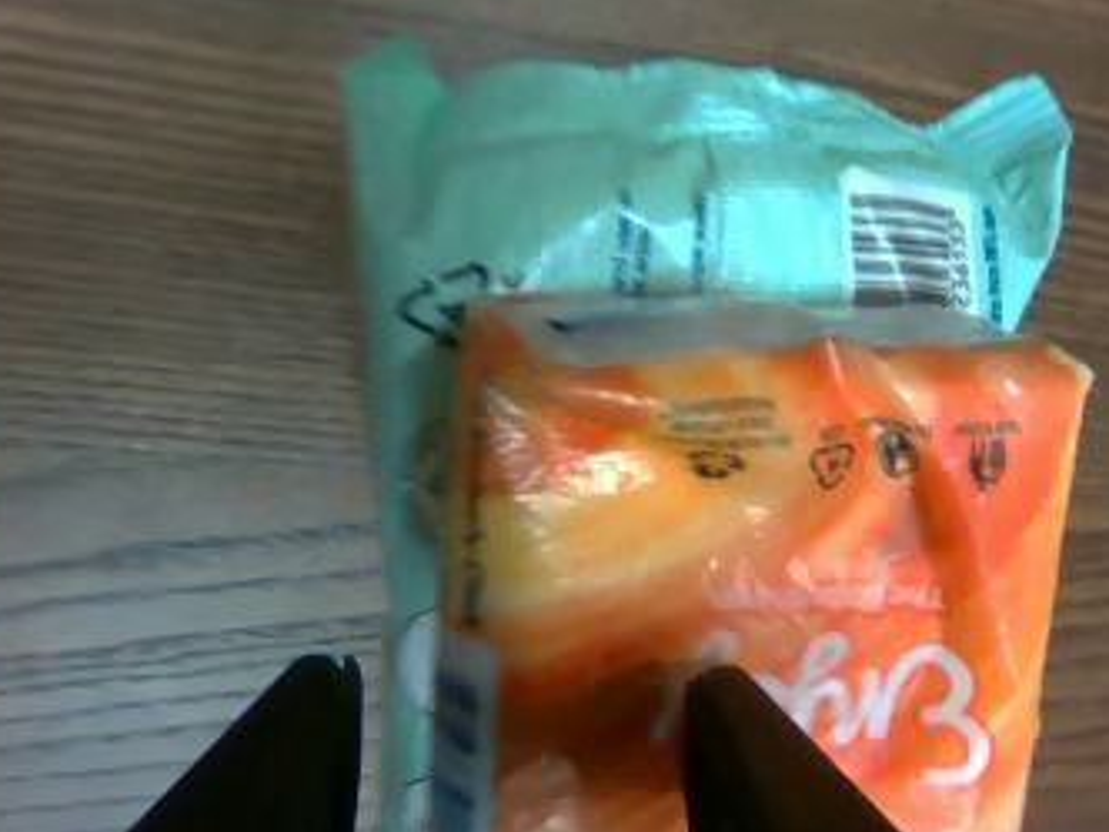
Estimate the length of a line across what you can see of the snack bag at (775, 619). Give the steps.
True span ≈ 5.4 cm
Endpoints: (445, 606), (1045, 631)
Span in the image = √((1045 − 445)² + (631 − 606)²) = 601 px
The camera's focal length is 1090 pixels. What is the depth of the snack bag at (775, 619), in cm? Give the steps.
Distance = focal length × true span ÷ span in the image = 1090 × 5.4 ÷ 601 = 9.8 cm
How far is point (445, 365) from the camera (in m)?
0.101
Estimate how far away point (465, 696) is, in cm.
9.2
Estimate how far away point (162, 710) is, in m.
0.225
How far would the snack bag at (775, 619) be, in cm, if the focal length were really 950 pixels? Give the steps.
Distance = focal length × true span ÷ span in the image = 950 × 5.4 ÷ 601 = 8.5 cm
